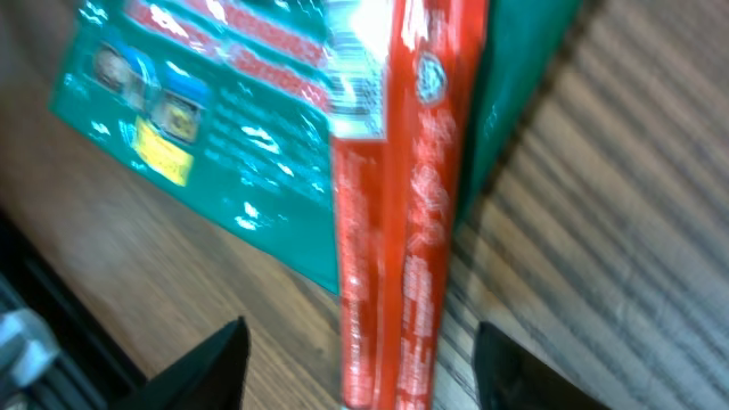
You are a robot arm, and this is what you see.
Depth ordering question: the spot at pixel column 245, row 342 in front of the spot at pixel column 64, row 259 relative to the camera?
Yes
Measure the straight-line distance from the spot at pixel column 512, row 360 to the spot at pixel column 245, row 342. Measure in inches.
2.5
From the spot at pixel column 64, row 259, how far is the spot at pixel column 718, row 106, in inches?
9.6
What's the distance to the spot at pixel column 88, row 367 from the camera position, in inches?
6.6
If I'm looking through this camera, how far away is the spot at pixel column 123, row 269, in inches?
6.3
Could you estimate how far the spot at pixel column 32, row 384 is from the camera, in inches?
6.9
Work out how far the spot at pixel column 512, row 360 is from the camera's viewpoint. Measure in inches.
2.8
I'd like the distance from the camera to the spot at pixel column 718, row 106. Measure in inches.
3.0
